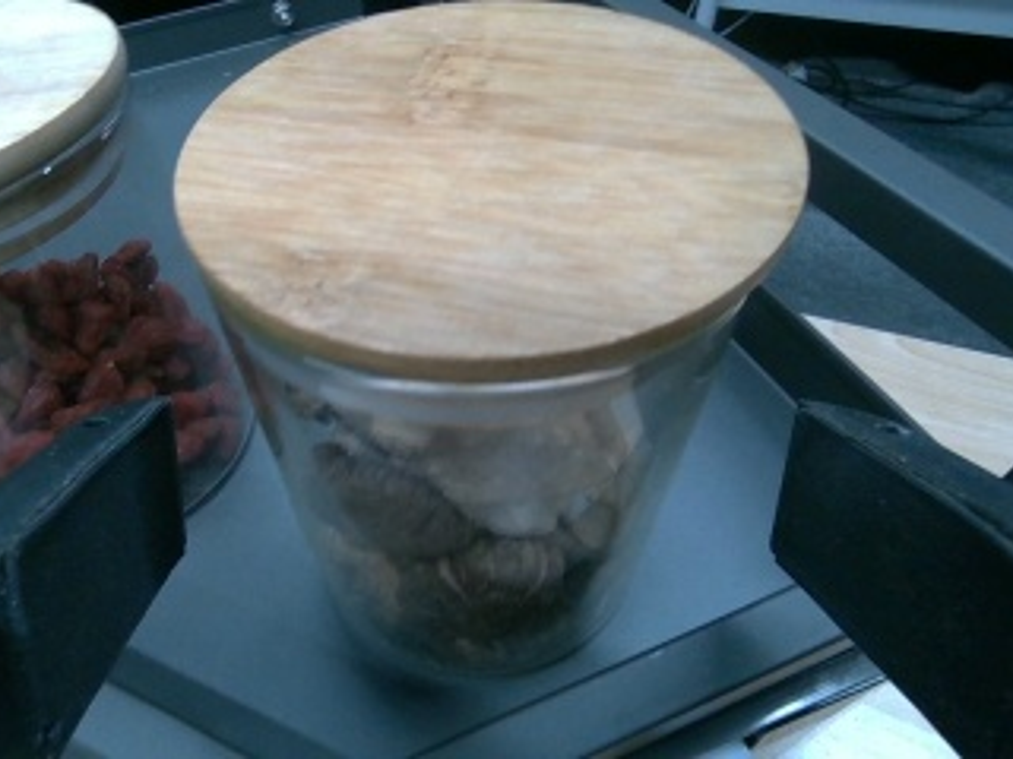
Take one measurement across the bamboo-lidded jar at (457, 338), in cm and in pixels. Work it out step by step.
Real span ≈ 6.0 cm
Edges: (264, 415), (802, 201)
Span in pixels = √((802 − 264)² + (415 − 201)²) = 579 px
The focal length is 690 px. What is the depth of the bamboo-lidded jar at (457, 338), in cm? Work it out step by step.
Distance from the camera = focal length × real span ÷ span in pixels = 690 × 6.0 ÷ 579 = 7.2 cm
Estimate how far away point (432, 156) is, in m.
0.074
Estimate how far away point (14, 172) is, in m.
0.088
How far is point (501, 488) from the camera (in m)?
0.075
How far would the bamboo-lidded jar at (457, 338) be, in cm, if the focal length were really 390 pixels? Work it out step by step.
Distance from the camera = focal length × real span ÷ span in pixels = 390 × 6.0 ÷ 579 = 4.0 cm
